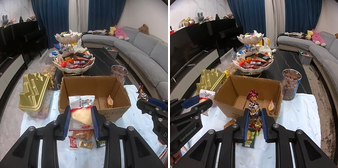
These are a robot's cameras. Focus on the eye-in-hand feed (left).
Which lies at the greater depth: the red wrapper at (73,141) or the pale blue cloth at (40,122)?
The pale blue cloth.
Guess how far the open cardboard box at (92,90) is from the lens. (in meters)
0.374 meters.
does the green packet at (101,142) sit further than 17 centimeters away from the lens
Yes.
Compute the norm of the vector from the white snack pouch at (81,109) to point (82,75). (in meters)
0.471 meters.
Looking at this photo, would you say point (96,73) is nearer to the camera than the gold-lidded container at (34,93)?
No.
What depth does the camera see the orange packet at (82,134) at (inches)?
9.9 inches.
